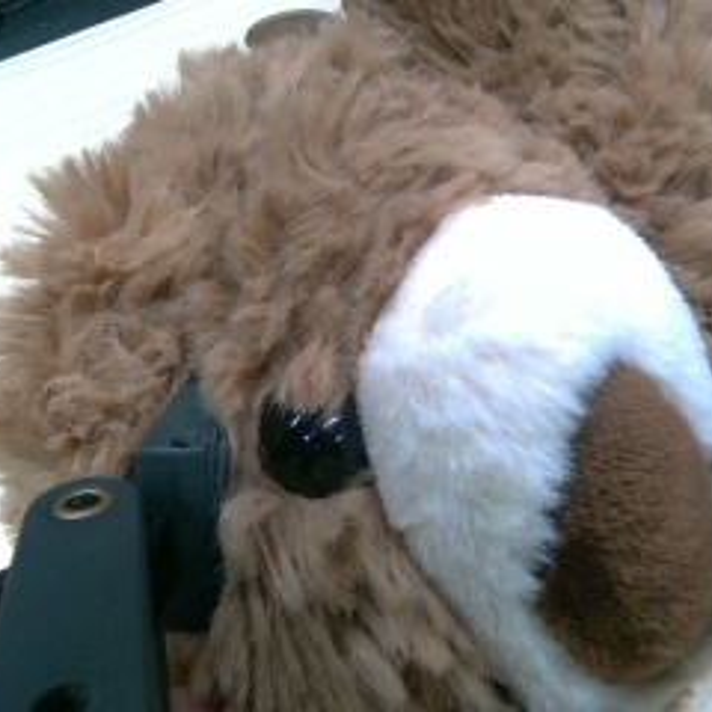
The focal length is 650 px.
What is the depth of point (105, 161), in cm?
11.1
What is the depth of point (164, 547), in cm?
7.6
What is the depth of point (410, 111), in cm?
10.9
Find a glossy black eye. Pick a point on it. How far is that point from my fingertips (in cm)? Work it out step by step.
Where the fingertips would meet: pixel (446, 398), depth ≈ 11.4 cm
Glossy black eye: pixel (310, 446), depth ≈ 8.3 cm
Forward = object depth − fingertip depth = 8.3 − 11.4 = -3.1 cm
Right of the fingertips ≈ -2.0 cm
Down from the fingertips ≈ 0.4 cm
Total distance = √(forward² + right² + down²) = √((-3.1)² + (-2.0)² + 0.4²) = 3.7 cm
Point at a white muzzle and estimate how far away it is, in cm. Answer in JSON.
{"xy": [535, 369], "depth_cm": 7.4}
